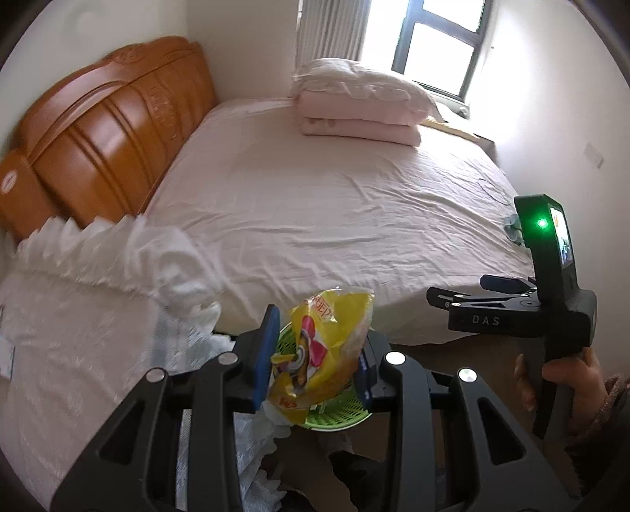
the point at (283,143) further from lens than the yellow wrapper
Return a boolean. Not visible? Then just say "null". true
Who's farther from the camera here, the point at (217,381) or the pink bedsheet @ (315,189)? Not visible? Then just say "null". pink bedsheet @ (315,189)
